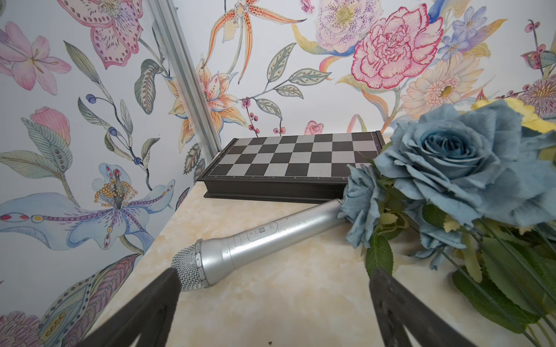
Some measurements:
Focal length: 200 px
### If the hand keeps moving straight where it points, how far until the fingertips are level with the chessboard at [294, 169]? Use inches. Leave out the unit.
8.7

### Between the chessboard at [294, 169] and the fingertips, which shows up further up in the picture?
the chessboard at [294, 169]

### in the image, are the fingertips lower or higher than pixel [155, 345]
higher

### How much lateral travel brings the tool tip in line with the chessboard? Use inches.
right by 1.2

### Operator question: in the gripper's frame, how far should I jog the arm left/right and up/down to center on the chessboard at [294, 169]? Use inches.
right by 1.2, down by 2.2

